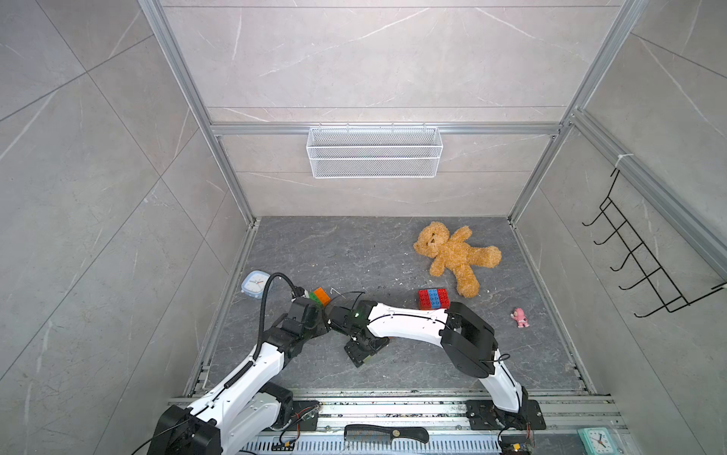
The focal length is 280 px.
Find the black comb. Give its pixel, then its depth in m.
(353, 431), 0.727 m
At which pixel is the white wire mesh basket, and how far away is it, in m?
(412, 155), 0.900 m
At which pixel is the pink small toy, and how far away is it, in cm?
(518, 314), 91.7 cm
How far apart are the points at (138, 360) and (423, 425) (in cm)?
74.5
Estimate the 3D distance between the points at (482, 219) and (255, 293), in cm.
98.4
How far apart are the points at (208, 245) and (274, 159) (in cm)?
38.8
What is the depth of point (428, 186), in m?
1.144
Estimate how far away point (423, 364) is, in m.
0.840
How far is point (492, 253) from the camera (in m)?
0.921
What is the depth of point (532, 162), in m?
1.051
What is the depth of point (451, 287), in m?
1.013
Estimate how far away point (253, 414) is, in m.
0.568
